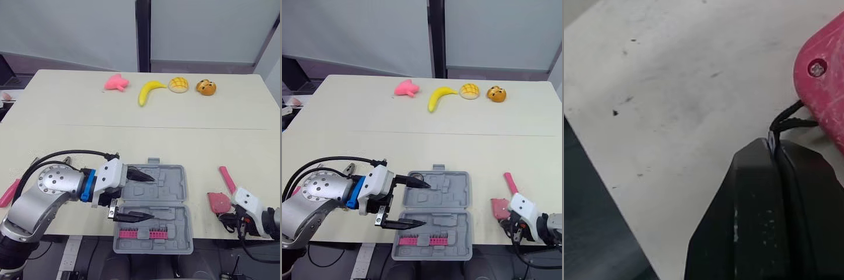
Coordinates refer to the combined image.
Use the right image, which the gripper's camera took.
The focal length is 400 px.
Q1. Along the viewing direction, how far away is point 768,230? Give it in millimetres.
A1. 62 millimetres

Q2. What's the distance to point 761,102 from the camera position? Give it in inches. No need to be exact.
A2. 4 inches

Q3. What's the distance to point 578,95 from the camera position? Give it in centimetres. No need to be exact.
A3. 13 centimetres

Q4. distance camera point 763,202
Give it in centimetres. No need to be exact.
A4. 7 centimetres

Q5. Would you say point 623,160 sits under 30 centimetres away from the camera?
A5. yes

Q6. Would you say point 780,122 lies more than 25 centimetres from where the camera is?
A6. no

